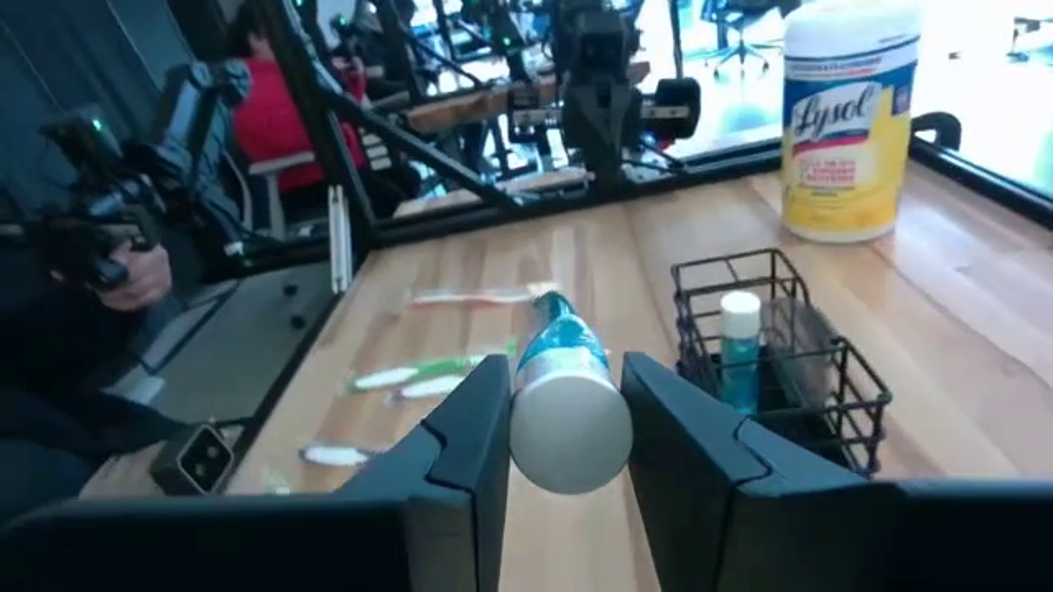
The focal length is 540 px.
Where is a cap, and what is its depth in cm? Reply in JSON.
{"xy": [741, 303], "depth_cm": 31.6}
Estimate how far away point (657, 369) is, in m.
0.10
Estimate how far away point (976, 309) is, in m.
0.41
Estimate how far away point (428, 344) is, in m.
0.54
